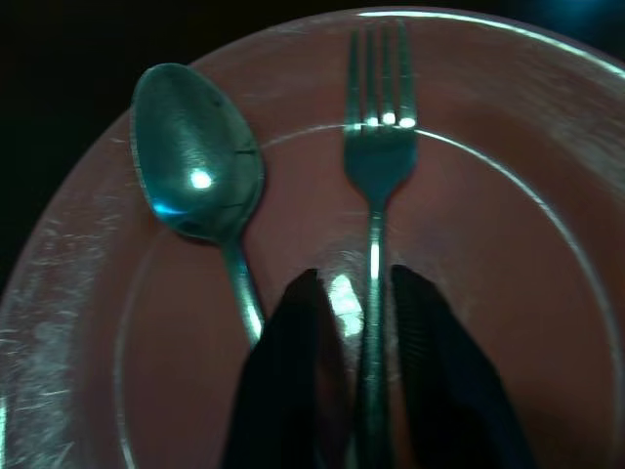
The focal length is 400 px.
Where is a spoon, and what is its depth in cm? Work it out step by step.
Location: (198, 163)
Endpoints: (154, 66), (256, 295)
Span in pixels = sqrt((256 - 154)^2 + (295 - 66)^2) = 251 px
Actual span: about 7.2 cm
Distance from the camera = focal length * actual span / span in pixels = 400 * 7.2 / 251 = 11.5 cm
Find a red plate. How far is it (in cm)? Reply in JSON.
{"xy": [509, 212], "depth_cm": 10.3}
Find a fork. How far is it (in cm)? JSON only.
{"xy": [381, 121], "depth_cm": 11.0}
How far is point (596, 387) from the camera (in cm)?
8.9
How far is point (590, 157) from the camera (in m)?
0.10
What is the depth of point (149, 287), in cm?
10.9
